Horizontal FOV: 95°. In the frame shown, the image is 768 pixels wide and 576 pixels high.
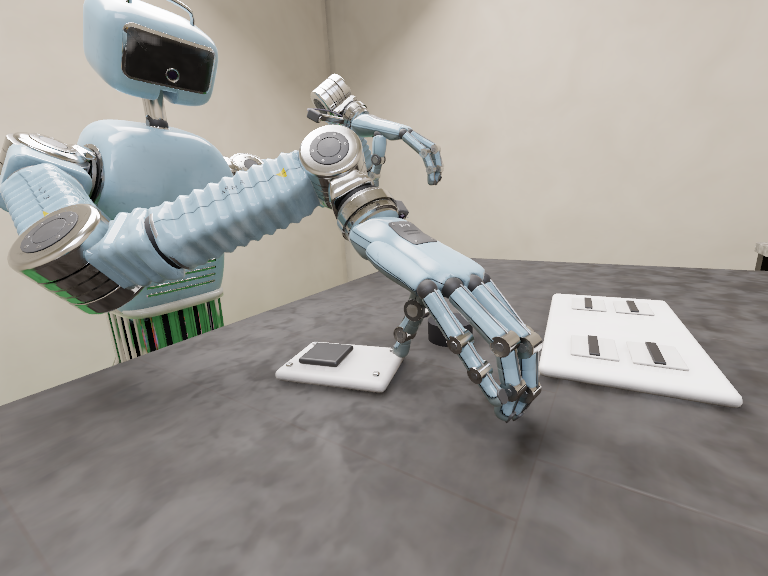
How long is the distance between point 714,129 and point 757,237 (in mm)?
617

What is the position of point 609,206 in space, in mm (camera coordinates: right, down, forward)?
(1403, -507, 2181)

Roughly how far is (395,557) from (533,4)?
2.864 meters

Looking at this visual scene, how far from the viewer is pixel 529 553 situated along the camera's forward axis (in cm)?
19.0

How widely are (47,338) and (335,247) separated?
2088 millimetres

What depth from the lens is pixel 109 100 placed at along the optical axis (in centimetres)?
175.9

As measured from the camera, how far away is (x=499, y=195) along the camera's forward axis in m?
2.519

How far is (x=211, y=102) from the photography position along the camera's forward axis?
2.191 meters

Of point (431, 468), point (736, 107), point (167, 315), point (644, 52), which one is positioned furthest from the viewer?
point (644, 52)

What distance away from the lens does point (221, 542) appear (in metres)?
0.207

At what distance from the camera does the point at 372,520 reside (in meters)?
0.215

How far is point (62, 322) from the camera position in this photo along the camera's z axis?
1.683 metres

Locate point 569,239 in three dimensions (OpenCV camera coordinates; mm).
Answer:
(1240, -324, 2344)

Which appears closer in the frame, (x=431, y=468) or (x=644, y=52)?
(x=431, y=468)

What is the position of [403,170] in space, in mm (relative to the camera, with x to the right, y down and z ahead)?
(160, -965, 2881)

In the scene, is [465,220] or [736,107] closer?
[736,107]

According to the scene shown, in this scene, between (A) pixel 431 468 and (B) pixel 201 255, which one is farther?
(B) pixel 201 255

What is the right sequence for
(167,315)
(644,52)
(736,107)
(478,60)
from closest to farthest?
(167,315), (736,107), (644,52), (478,60)

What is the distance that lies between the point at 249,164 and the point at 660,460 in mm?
871

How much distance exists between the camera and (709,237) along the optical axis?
196.4cm

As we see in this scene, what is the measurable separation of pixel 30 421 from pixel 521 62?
2768 mm

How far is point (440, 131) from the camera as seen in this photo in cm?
264.0

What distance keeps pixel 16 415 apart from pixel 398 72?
2999 millimetres
